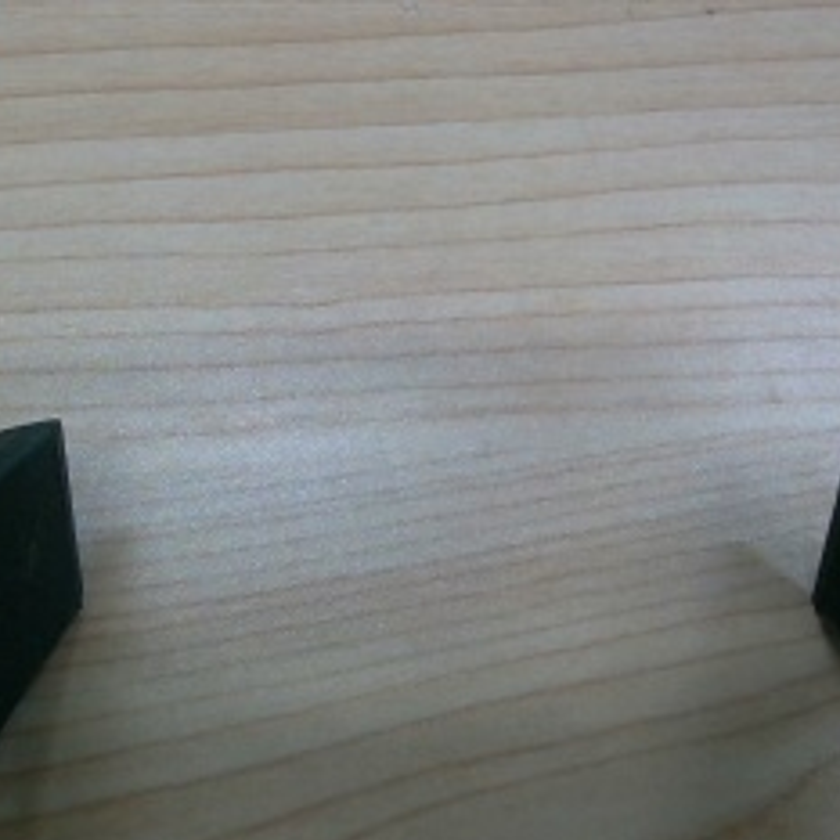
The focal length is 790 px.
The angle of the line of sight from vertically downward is 25°.
